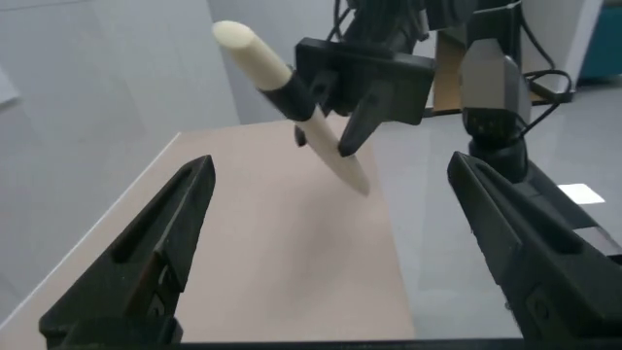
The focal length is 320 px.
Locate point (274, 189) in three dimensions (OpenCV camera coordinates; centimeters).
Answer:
(-7.9, 2.2, 69.3)

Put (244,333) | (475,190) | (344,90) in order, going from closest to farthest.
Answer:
(475,190), (344,90), (244,333)

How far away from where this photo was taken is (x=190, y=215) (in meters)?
0.102

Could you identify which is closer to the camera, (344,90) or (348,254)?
(344,90)

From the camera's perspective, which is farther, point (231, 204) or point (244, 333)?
point (231, 204)

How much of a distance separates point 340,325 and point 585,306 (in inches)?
14.84

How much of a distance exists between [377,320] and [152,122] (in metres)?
0.819

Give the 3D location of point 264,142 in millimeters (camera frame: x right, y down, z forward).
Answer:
(-130, -104, 900)

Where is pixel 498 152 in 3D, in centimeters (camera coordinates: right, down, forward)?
(29.4, -4.2, 49.5)

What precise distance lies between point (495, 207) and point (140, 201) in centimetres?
76.2

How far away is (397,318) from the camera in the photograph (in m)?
0.405

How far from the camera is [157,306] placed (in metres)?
0.080

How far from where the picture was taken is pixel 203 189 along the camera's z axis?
0.117 m

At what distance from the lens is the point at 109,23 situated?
0.757m

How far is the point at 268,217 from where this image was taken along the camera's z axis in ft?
2.009

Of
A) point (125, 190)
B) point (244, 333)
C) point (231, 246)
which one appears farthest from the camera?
point (125, 190)

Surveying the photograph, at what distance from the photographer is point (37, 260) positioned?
0.543 metres

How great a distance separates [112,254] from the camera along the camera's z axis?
0.079 m

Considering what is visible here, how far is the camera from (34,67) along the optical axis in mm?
563

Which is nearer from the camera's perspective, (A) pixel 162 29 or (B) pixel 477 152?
(B) pixel 477 152

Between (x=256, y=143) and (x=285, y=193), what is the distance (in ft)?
0.935

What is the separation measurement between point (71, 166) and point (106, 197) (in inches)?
4.31

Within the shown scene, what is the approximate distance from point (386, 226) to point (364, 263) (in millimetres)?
95
